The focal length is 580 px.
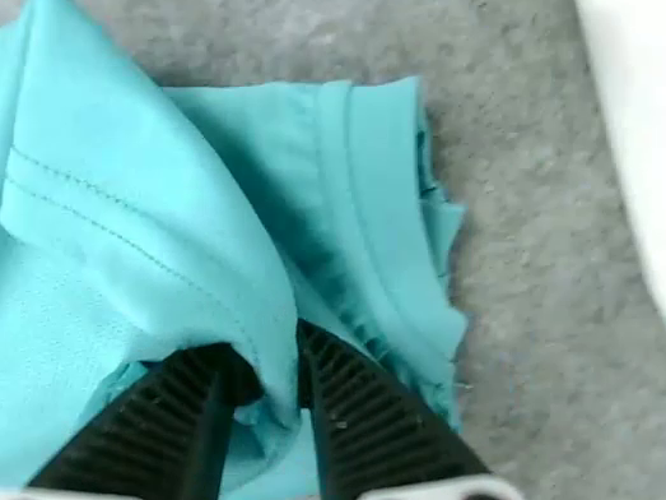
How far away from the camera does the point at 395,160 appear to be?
0.465 feet

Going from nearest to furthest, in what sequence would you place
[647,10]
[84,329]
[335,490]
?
1. [335,490]
2. [84,329]
3. [647,10]

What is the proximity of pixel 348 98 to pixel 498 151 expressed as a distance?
0.192ft

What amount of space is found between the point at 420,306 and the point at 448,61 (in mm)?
73

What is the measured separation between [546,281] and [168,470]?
13.8cm

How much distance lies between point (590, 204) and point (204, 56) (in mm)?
123

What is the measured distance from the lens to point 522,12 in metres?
0.168

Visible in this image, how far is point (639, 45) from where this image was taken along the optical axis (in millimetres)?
161

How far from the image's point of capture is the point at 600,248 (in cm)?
18.6

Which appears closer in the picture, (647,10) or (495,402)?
(647,10)

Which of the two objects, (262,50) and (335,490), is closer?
(335,490)

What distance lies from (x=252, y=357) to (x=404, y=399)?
0.035 metres

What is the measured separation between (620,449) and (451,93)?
0.426 feet

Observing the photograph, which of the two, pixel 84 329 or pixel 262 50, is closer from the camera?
pixel 84 329

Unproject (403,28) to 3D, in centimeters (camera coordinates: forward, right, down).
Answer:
(16.5, 2.0, -6.3)

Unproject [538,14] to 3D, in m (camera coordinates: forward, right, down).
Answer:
(0.169, 0.059, -0.068)

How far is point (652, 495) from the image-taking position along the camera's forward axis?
0.207 metres

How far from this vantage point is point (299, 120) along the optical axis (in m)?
0.140

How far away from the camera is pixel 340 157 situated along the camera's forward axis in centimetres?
14.0

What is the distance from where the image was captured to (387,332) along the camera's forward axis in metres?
0.145

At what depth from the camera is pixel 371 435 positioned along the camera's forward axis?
92 millimetres

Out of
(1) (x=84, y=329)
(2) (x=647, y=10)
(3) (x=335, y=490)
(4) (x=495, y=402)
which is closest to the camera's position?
(3) (x=335, y=490)

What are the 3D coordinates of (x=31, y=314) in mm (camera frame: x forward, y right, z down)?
(132, -71, 15)
